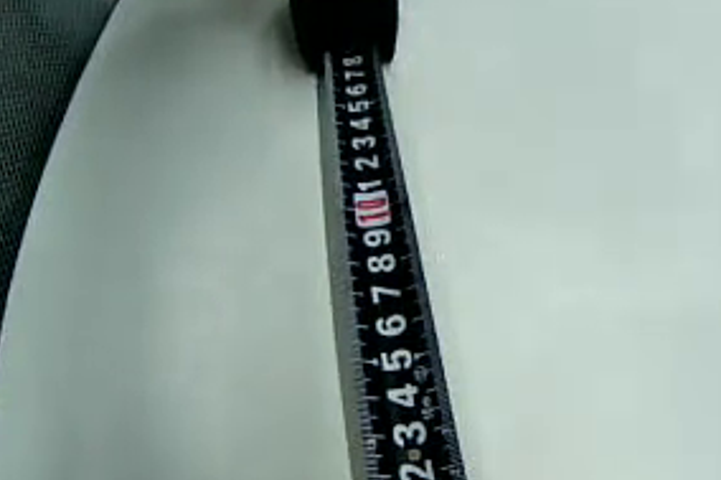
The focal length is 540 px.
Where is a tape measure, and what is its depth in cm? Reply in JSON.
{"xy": [412, 466], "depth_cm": 12.7}
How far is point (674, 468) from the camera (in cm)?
12.9
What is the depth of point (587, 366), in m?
0.148
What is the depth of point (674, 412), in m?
0.138
